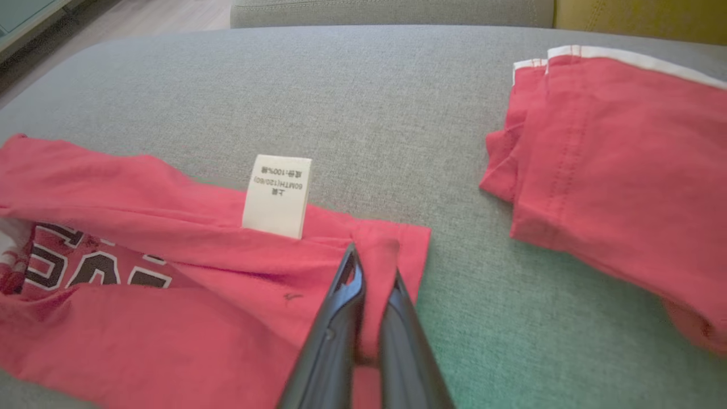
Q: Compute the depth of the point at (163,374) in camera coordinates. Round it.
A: ~13 centimeters.
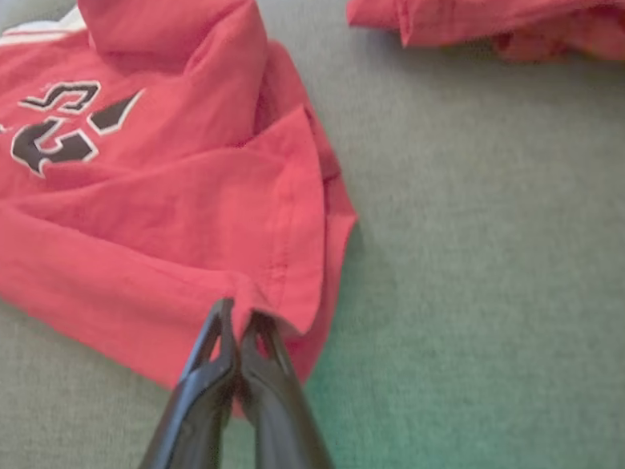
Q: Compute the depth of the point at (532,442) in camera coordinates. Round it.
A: ~12 centimeters.
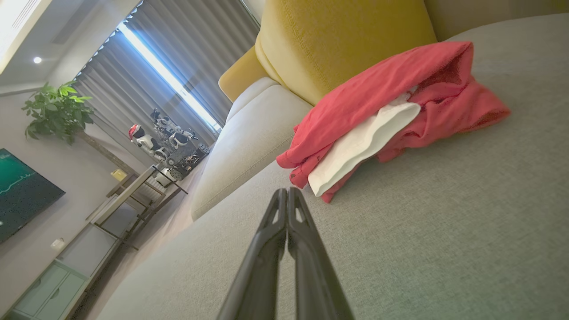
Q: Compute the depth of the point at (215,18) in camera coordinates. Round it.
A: ~308 centimeters.
